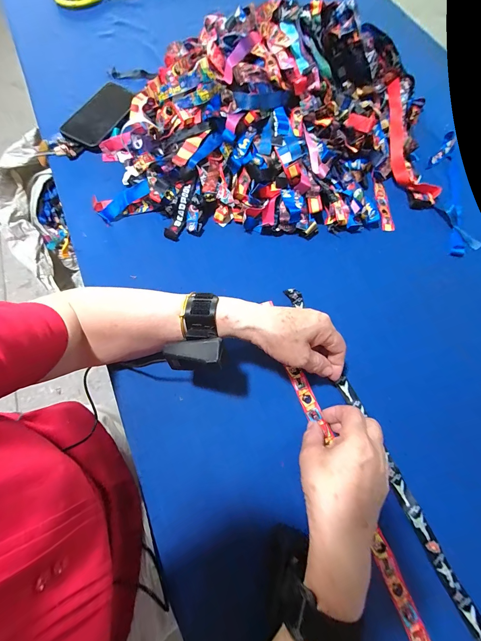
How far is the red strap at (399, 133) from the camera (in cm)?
52.4
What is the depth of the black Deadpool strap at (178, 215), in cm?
44.9
